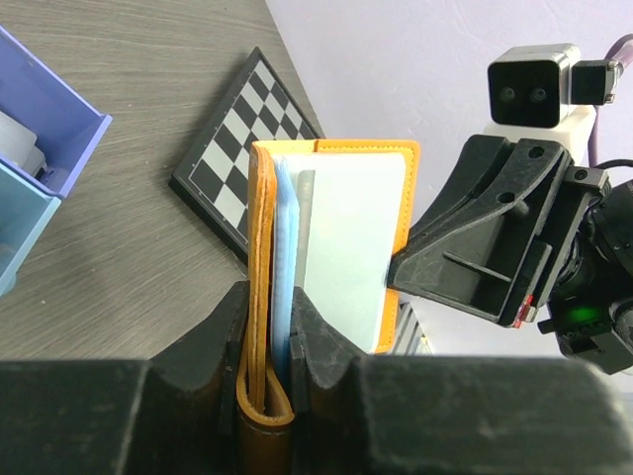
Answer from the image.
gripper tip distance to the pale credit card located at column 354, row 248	5.2 centimeters.
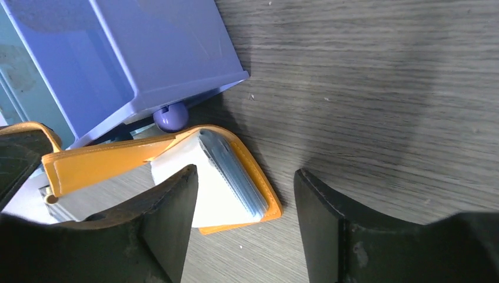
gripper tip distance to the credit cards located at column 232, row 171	0.9 centimeters.
